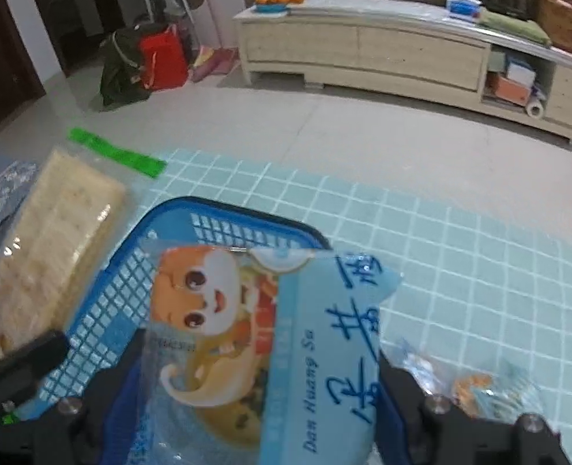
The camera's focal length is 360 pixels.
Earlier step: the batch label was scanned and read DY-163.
<question>From where this photo was taken, how far away is the blue snack bag near (280, 371), in m? Just the number.</question>
<answer>0.095</answer>
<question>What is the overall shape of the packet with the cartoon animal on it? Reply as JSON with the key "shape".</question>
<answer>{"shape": "rectangular"}</answer>
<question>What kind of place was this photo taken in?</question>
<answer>A room in a home</answer>
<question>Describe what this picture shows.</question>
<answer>A gripper holds a blue snack packet with a cartoon animal on it near a blue basket, with other small packets lying on a light blue checked surface and a low cabinet in the background.</answer>
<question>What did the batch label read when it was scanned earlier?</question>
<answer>DY-163</answer>
<question>How far back from point (542, 129) is point (71, 24) along the optical axis, in m? Just the number.</question>
<answer>1.439</answer>
